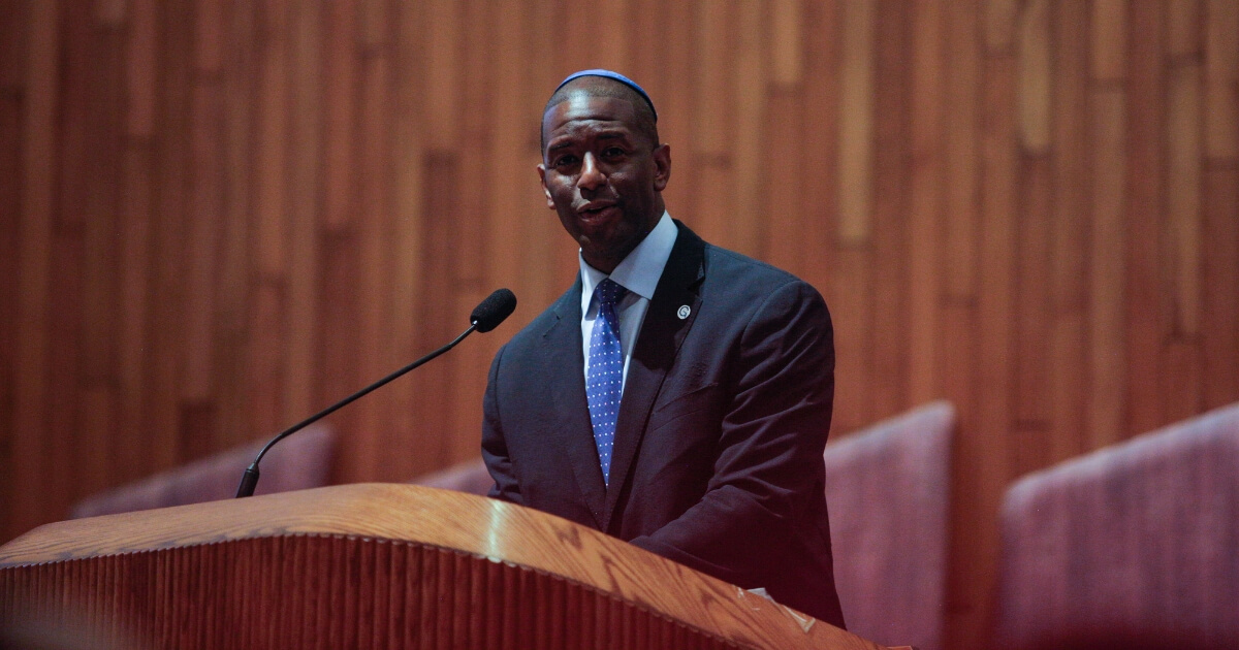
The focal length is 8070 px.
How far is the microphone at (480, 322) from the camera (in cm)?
985.4
